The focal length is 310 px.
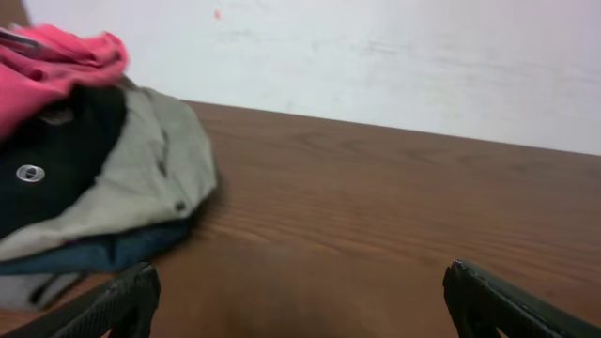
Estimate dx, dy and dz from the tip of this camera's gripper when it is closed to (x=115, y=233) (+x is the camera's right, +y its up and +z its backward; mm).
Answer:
(-146, -17, -143)

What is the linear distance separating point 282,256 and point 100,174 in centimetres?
18.0

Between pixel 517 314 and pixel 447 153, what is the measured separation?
53.4cm

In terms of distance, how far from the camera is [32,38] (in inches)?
9.78

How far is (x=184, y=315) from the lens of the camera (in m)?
0.247

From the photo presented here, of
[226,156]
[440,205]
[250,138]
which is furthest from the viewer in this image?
[250,138]

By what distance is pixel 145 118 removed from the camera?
309 mm

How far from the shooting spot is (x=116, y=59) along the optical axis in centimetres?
31.9

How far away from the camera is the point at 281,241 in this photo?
32.7 cm

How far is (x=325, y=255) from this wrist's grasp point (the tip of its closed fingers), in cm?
23.1

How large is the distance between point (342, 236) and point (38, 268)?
27.3cm

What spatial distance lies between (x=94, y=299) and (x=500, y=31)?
64.5 centimetres

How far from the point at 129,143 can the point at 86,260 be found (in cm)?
10.2

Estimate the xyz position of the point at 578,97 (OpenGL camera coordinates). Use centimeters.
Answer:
(51.4, 13.5, -56.2)

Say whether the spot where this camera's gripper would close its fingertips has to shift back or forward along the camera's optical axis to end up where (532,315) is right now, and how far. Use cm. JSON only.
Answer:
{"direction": "back", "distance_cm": 3.4}

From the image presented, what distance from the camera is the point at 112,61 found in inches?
12.32

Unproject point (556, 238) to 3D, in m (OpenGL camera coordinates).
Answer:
(0.322, -0.088, -0.383)

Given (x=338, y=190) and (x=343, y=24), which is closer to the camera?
(x=338, y=190)

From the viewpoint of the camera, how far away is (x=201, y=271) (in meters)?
0.285

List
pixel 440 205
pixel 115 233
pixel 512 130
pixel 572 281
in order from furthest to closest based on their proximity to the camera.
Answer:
1. pixel 512 130
2. pixel 440 205
3. pixel 572 281
4. pixel 115 233

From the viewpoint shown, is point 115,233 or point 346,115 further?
point 346,115

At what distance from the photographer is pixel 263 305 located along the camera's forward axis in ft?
0.863

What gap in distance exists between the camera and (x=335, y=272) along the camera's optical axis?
30.2 centimetres

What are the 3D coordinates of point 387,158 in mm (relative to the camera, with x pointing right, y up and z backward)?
(141, 19, -511)

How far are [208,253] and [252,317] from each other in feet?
0.269

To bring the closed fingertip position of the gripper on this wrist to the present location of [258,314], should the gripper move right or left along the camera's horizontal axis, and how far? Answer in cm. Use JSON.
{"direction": "left", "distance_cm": 3.6}
